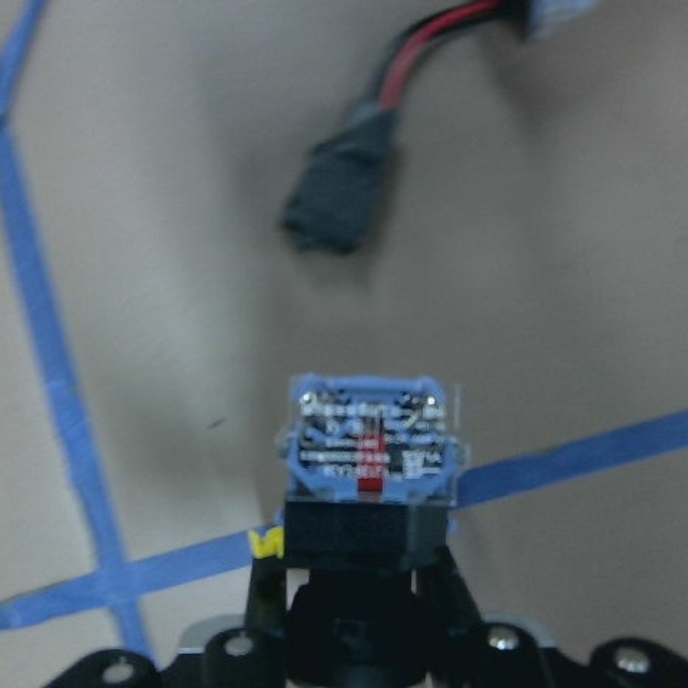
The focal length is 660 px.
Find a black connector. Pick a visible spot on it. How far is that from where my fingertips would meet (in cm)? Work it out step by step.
Where the fingertips would meet: at (349, 584), depth ≈ 16.0 cm
Black connector: at (333, 201), depth ≈ 19.4 cm
Forward = object depth − fingertip depth = 19.4 − 16.0 = 3.4 cm
Right of the fingertips ≈ -0.2 cm
Down from the fingertips ≈ -10.0 cm
Total distance = √(forward² + right² + down²) = √(3.4² + (-0.2)² + (-10.0)²) = 10.6 cm
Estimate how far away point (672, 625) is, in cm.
20.0
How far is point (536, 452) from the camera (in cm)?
19.7
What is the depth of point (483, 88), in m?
0.192
